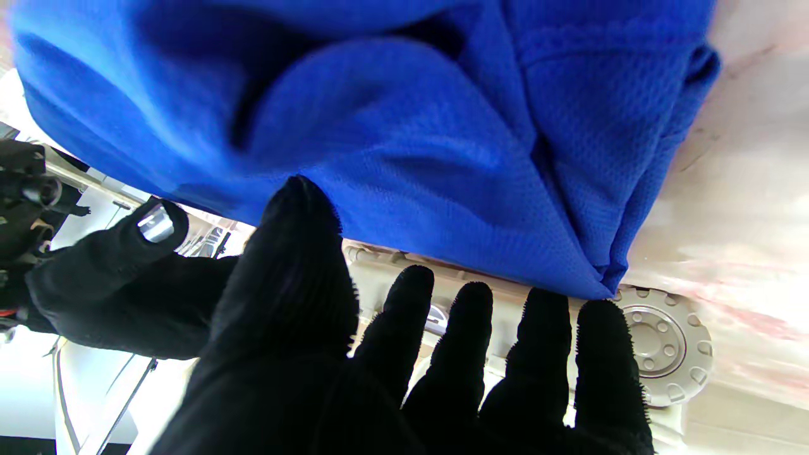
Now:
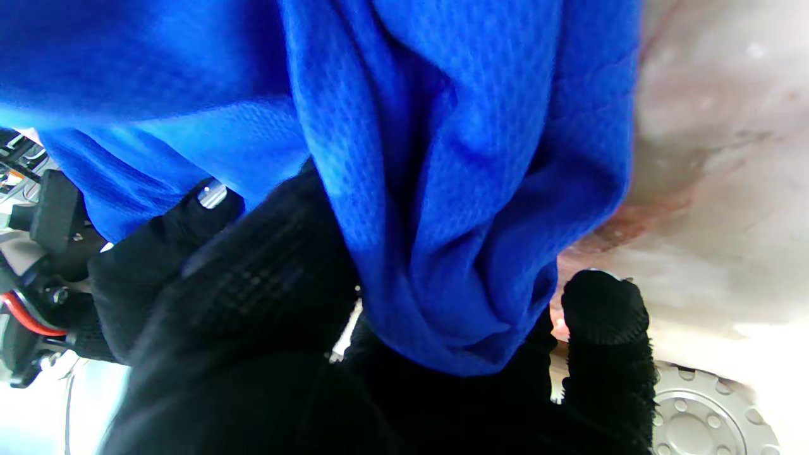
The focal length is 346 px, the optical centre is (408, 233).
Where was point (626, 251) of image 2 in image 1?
hidden
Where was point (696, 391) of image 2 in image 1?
[649, 305]
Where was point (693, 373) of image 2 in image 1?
[646, 291]
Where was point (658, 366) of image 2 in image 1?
[619, 289]
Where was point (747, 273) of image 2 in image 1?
[685, 204]
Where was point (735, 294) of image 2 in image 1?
[677, 222]
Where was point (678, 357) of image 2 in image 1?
[635, 279]
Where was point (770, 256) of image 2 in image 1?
[702, 190]
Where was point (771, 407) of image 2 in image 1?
[707, 315]
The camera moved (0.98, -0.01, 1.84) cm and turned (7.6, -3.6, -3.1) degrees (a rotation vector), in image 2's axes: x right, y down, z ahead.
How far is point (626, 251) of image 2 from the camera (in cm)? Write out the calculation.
Match in image 1: hidden, so can't triangulate
Depth ≈ 10.3 cm
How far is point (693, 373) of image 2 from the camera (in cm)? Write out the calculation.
Match in image 1: (646, 291)
Lens distortion: small
Without the rotation = (646, 291) rotated by (-7.6, 3.6, 3.1) degrees = (684, 358)
Parallax in y = 358 − 373 = -15 px
Pixels from centre = 358 − 233 = 125 px
Depth = (focal length × move down − pixels from centre × move ahead) ÷ parallax = (346 × (-0.01) − 125 × 1.84) ÷ (-15) = (-3.46 − 230) ÷ (-15) = -233.46 ÷ (-15) = 15.6 cm
